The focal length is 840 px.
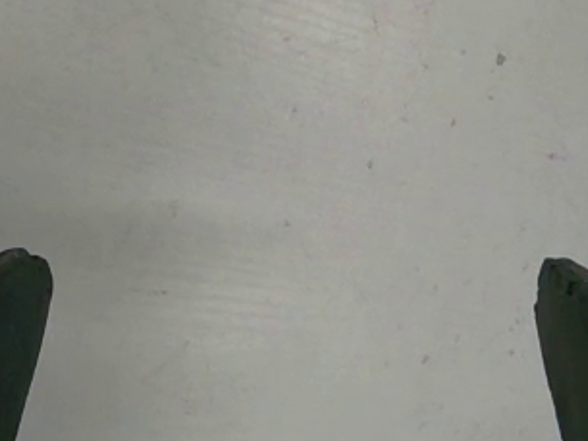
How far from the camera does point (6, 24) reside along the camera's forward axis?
200 mm

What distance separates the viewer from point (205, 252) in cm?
24.8

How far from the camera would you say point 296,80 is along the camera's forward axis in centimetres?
25.2

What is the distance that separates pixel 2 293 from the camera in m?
0.132

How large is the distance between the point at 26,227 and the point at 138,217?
0.102 ft

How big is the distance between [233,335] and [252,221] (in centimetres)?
3.6

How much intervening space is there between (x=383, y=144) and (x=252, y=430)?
0.337ft

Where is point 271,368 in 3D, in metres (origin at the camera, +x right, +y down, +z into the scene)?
(-0.007, 0.047, 0.274)

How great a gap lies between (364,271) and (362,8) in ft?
0.290

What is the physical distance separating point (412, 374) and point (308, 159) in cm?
10.1

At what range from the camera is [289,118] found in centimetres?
25.4

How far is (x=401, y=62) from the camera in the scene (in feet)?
0.902

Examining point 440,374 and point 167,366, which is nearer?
point 167,366

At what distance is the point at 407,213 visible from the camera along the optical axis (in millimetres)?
293

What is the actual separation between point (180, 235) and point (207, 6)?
0.065 meters

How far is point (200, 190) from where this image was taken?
0.242 metres

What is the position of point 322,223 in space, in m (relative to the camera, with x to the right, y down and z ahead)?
(0.009, 0.001, 0.271)

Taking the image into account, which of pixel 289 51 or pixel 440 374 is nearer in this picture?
pixel 289 51

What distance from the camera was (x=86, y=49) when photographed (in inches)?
8.37

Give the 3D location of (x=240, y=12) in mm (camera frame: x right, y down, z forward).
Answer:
(-15, -59, 236)
